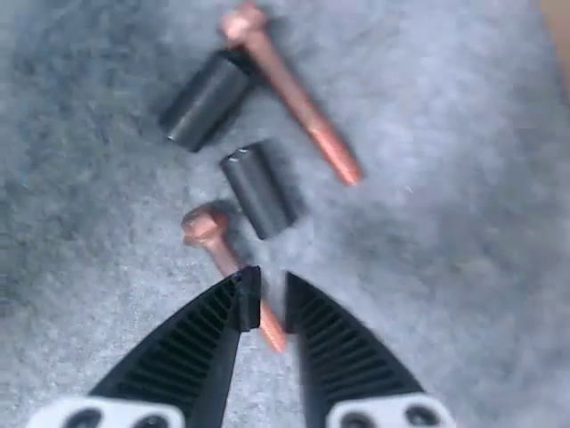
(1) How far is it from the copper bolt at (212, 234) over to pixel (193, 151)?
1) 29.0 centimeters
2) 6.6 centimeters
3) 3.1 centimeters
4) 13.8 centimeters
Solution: 3)
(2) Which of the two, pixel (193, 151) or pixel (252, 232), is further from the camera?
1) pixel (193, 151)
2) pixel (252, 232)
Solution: 2)
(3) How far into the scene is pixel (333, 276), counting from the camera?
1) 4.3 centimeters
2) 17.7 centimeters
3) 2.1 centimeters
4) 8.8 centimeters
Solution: 2)
